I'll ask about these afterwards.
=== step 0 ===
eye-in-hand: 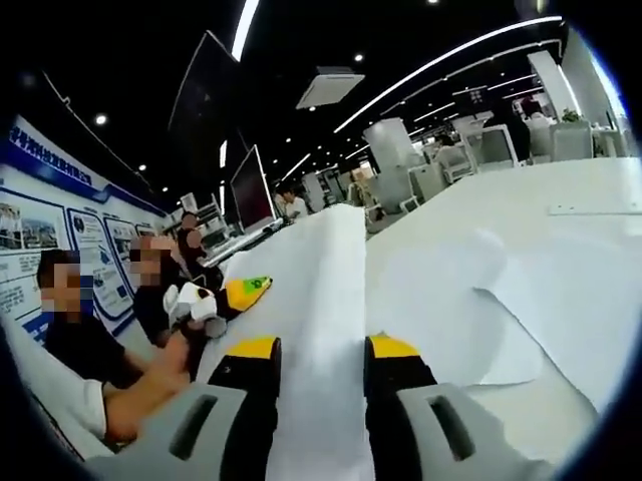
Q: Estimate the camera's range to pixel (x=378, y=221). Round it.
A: 7 feet.
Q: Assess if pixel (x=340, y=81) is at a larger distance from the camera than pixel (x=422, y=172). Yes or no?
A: No.
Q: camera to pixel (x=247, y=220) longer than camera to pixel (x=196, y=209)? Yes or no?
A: No.
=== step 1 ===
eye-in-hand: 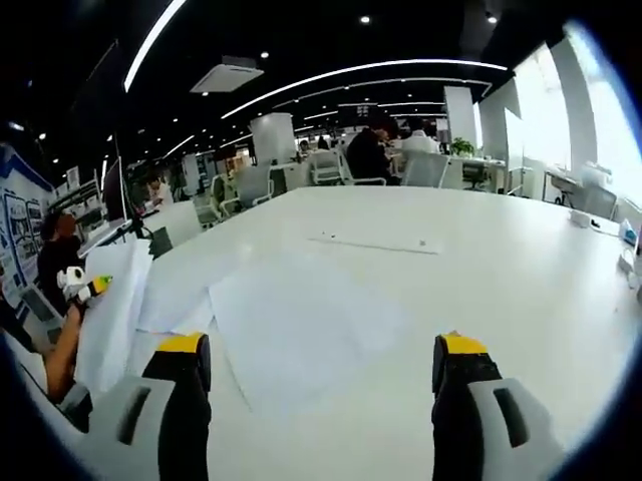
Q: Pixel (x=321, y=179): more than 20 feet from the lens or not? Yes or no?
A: No.
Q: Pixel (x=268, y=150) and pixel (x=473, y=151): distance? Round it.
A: 19 feet.
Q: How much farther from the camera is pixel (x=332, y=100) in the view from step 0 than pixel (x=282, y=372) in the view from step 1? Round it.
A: 9 feet.
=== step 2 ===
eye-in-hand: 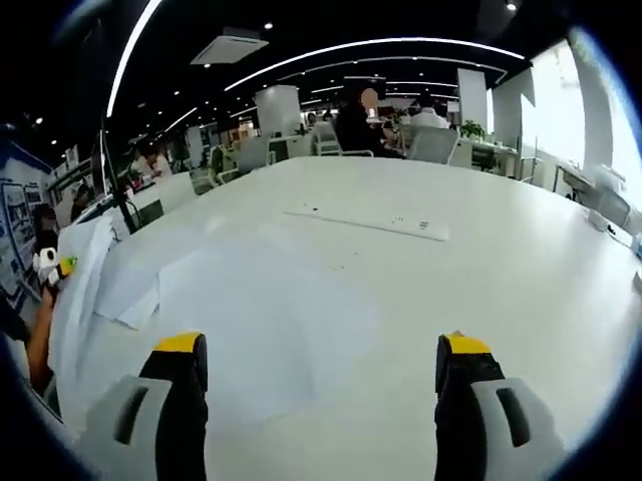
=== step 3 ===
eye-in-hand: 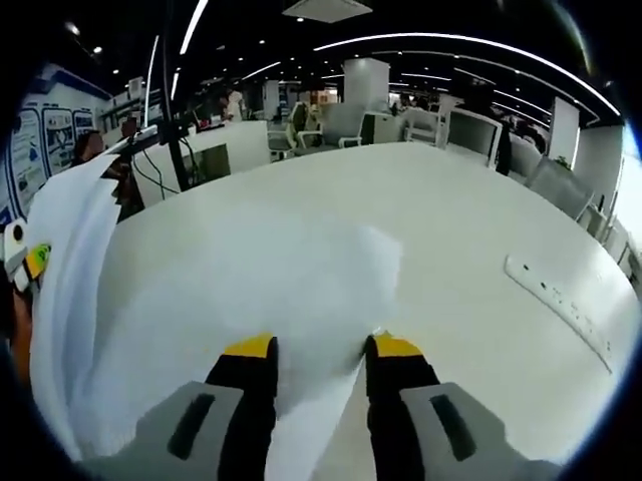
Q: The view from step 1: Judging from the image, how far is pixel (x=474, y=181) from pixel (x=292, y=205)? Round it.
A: 13 feet.
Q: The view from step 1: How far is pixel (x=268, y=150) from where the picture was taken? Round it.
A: 20 feet.
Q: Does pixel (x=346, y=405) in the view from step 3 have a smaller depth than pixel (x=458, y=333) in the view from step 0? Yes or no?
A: Yes.
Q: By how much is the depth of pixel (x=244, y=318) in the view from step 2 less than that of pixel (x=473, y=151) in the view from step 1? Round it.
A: 7 feet.
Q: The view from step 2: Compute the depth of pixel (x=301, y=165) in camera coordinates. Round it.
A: 3 feet.
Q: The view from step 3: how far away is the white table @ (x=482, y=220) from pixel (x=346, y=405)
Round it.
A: 1 foot.
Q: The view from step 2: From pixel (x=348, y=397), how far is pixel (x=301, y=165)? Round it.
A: 3 feet.
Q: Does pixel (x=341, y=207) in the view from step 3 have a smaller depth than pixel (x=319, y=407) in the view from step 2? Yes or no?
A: No.
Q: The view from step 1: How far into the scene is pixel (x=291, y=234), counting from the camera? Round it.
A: 2 feet.
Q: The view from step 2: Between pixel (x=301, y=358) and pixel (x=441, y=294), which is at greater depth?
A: Pixel (x=441, y=294).
